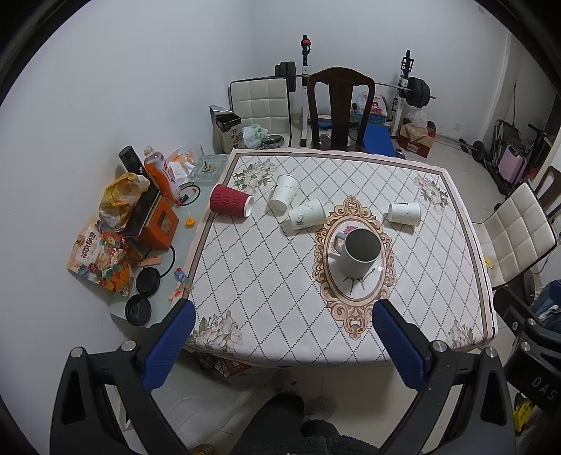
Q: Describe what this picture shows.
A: A gripper with blue-padded fingers faces a dining table with several cups on a quilted-pattern tablecloth, with chairs and a barbell on a rack behind it.
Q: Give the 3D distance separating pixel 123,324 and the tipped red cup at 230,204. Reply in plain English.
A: As the crow flies, pixel 123,324 to the tipped red cup at 230,204 is 55.6 cm.
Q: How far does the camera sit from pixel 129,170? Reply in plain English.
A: Pixel 129,170 lies at roughly 51.4 cm from the camera.
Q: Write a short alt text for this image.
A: Gripper facing cups on a patterned tablecloth
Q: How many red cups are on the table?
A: Just one
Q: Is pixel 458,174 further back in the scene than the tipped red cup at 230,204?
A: Yes.
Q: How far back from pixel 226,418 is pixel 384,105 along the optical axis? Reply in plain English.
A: Pixel 384,105 sits deeper in the scene than pixel 226,418, by 123.5 cm.
